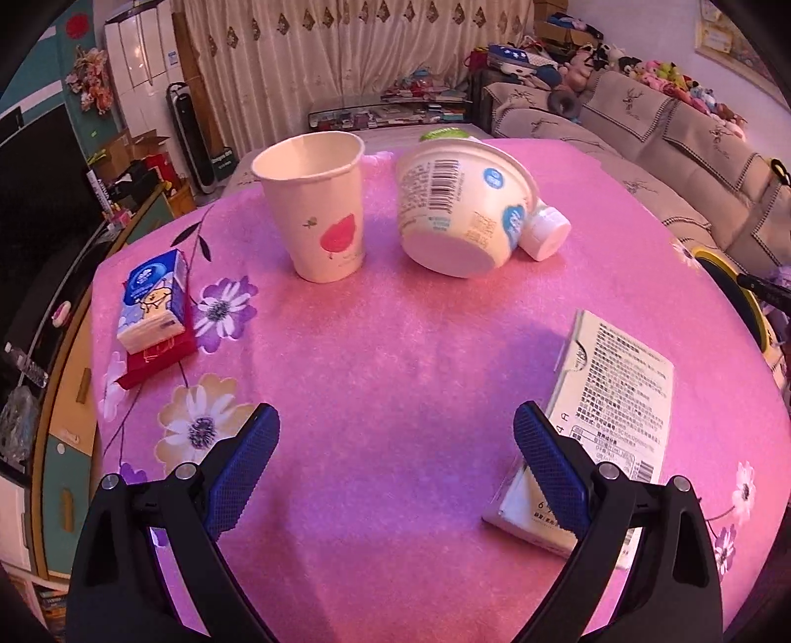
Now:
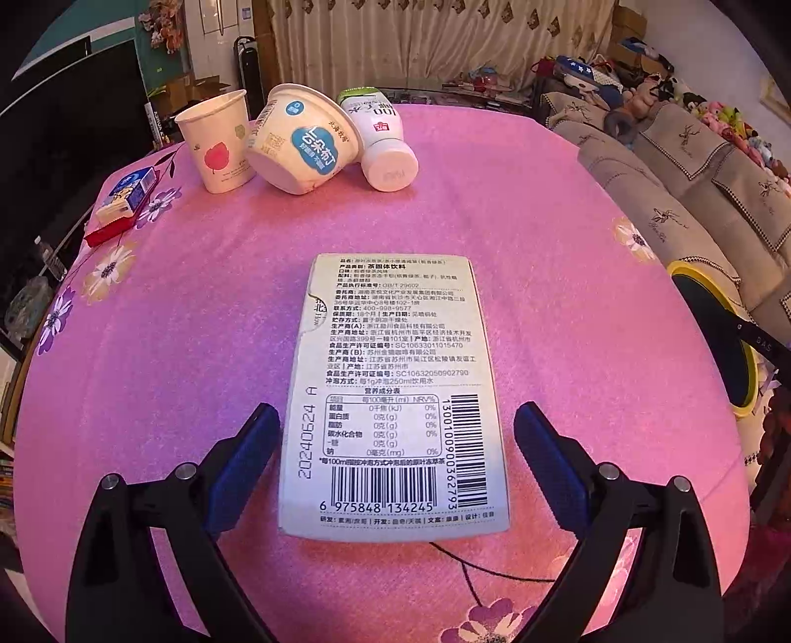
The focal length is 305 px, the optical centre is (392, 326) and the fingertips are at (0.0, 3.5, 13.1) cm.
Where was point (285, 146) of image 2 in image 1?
[496, 231]
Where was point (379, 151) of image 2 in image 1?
[552, 224]
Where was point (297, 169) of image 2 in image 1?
[501, 255]
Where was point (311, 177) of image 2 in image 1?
[504, 260]
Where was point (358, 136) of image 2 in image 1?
[533, 209]
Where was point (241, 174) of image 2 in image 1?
[360, 253]
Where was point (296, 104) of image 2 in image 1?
[493, 173]
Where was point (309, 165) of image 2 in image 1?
[510, 251]
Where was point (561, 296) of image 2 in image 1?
[692, 334]
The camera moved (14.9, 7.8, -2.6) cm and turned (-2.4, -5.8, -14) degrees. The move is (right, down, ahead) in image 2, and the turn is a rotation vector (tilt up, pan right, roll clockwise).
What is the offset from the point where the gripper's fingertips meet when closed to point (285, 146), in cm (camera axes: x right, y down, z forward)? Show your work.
Same point in image 1: (496, 231)
Lens distortion: too large to triangulate
Estimated depth ~ 16.5 cm
Right of the camera ~ -7.0 cm
Down from the camera ~ -11.7 cm
Offset = (right, down, depth) - fingertips = (-7.0, -11.7, 16.5) - (0.0, 3.5, 13.1) = (-7.0, -15.2, 3.4) cm
Would closing now pinch that exact spot? no
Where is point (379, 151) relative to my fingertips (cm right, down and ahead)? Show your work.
Same point in image 1: (552, 224)
Lens distortion: too large to triangulate
Estimated depth ~ 19.3 cm
Right of the camera ~ -1.0 cm
Down from the camera ~ -12.5 cm
Offset = (right, down, depth) - fingertips = (-1.0, -12.5, 19.3) - (0.0, 3.5, 13.1) = (-1.0, -16.0, 6.2) cm
Would closing now pinch that exact spot? no
